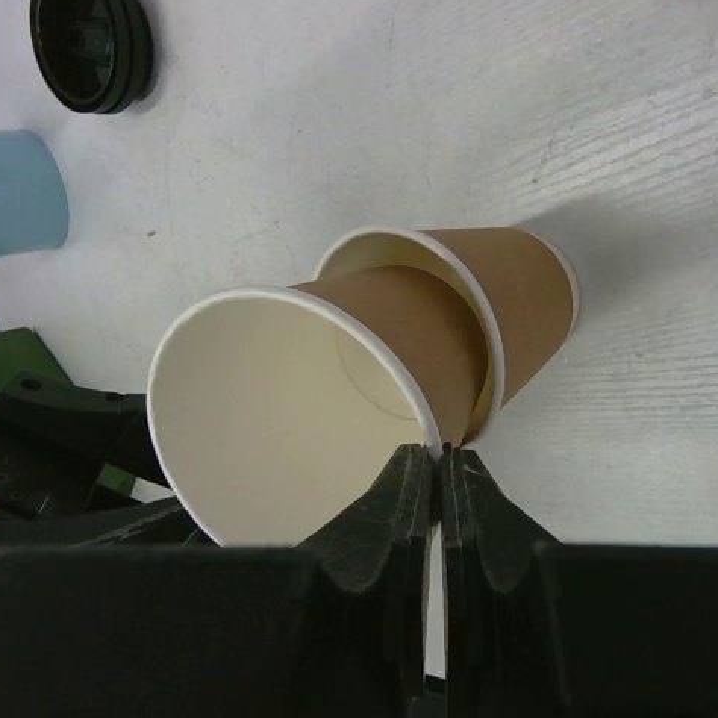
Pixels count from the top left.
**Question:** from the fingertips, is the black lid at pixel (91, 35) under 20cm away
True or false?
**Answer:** False.

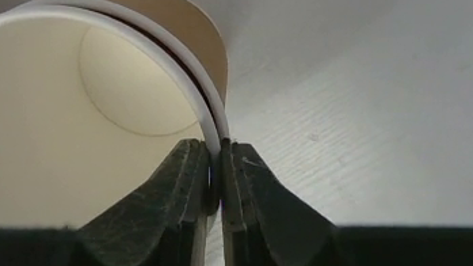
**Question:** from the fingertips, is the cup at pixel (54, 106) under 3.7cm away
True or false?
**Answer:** False.

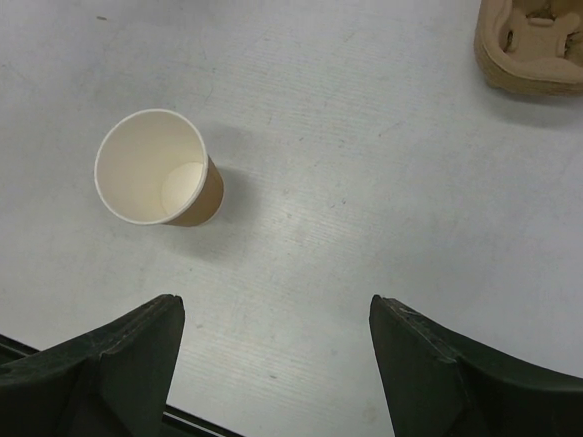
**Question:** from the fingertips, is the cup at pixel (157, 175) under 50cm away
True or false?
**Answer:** True.

